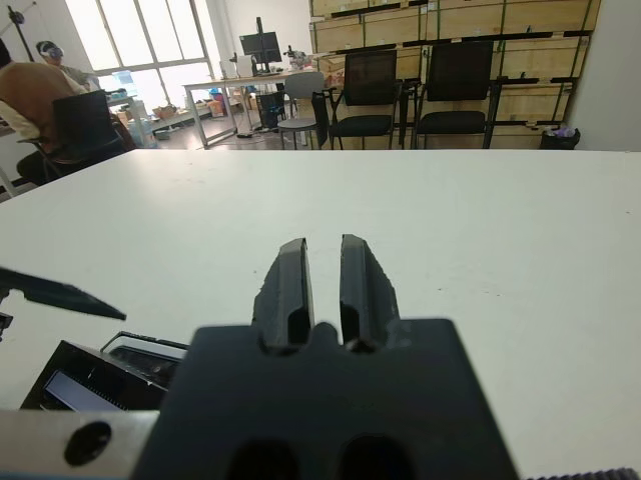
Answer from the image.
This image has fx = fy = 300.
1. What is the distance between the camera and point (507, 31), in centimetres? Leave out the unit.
208.9
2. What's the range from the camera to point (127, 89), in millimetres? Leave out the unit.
3658
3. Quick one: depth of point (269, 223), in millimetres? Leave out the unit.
404
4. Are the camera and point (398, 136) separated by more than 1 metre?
Yes
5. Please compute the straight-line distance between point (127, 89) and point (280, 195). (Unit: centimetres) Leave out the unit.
447.6
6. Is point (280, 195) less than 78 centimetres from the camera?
Yes
